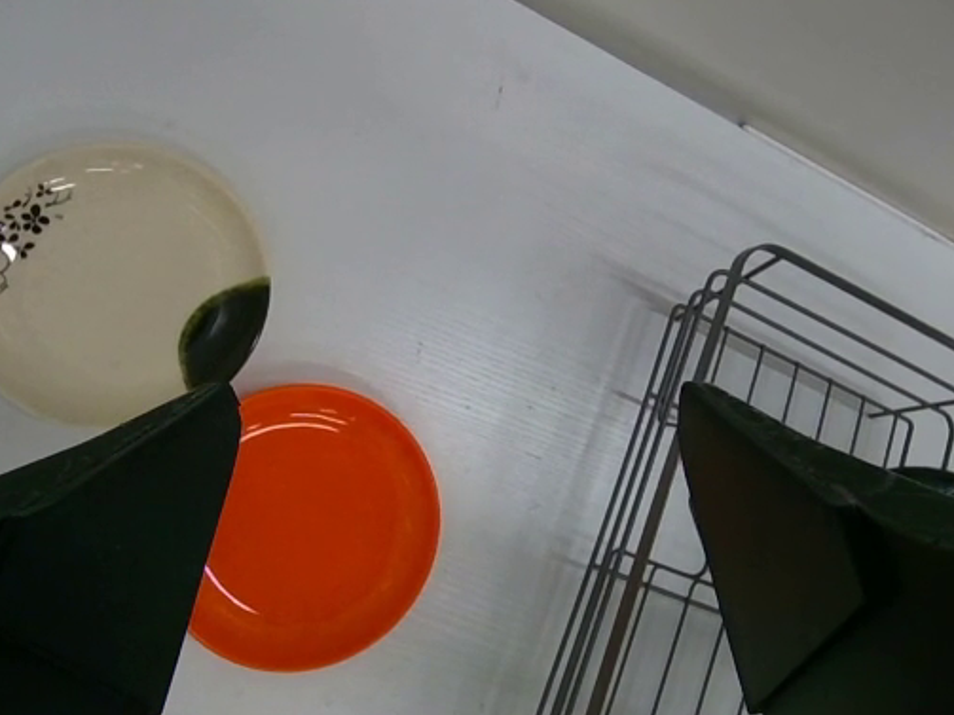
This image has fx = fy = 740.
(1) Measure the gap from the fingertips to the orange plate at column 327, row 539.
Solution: 0.292 m.
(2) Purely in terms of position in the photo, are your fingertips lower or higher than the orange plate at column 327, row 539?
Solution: Higher.
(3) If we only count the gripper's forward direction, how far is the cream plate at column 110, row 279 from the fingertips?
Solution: 0.183 m.
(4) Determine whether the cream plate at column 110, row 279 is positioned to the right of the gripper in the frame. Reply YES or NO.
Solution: NO.
